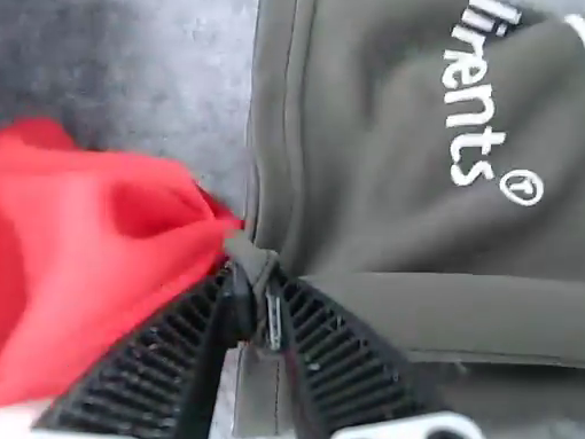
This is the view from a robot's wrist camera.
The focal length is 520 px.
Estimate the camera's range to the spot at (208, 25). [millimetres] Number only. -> 181
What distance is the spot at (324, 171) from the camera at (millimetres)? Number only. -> 164
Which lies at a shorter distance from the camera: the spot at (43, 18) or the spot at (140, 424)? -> spot at (140, 424)
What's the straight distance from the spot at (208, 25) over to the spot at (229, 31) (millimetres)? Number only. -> 8
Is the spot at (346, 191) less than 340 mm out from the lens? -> Yes
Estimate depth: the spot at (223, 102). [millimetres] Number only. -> 181
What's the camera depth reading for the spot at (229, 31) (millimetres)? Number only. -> 182
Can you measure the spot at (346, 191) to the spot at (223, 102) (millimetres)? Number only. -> 55
